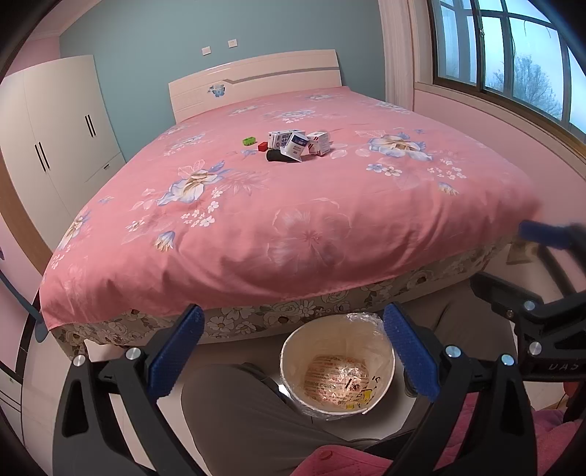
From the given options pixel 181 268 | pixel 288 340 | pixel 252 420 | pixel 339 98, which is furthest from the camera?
pixel 339 98

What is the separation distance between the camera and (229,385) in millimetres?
268

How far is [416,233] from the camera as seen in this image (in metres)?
0.39

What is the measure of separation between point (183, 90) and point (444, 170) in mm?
2390

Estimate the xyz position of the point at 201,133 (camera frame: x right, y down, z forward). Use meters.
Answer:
(-0.541, -0.636, 1.102)

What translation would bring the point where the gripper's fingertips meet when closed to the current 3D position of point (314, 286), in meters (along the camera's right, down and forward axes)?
(0.037, 0.047, 0.291)

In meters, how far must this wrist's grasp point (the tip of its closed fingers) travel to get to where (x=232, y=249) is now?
0.27

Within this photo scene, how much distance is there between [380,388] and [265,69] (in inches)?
96.97

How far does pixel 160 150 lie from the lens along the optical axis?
103.5cm

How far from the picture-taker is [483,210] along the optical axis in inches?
15.27

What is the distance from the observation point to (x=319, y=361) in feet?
2.14

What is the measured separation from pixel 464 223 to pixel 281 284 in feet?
1.37

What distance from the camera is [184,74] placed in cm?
159.7

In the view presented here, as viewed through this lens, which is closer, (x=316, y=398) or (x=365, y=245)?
(x=365, y=245)

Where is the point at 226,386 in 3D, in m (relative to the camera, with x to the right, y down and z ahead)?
(-0.099, 0.205, 0.264)

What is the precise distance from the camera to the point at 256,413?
0.22 m

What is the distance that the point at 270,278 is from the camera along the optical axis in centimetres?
39.4

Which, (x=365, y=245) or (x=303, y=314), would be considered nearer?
(x=365, y=245)

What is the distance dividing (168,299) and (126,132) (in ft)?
8.74

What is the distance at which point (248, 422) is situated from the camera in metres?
0.20

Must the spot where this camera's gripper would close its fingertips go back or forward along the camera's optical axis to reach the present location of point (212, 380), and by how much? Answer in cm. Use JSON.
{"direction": "forward", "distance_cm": 14.2}

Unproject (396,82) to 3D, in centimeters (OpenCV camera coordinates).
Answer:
(100.8, -161.8, 164.8)

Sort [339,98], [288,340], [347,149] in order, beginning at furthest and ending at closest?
[339,98], [347,149], [288,340]

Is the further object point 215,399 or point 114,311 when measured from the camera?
point 114,311

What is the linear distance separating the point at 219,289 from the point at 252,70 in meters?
2.23

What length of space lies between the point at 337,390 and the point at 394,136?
83.8 cm

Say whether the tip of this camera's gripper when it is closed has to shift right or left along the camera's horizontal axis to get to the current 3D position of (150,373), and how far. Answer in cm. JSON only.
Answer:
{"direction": "left", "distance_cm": 5.1}
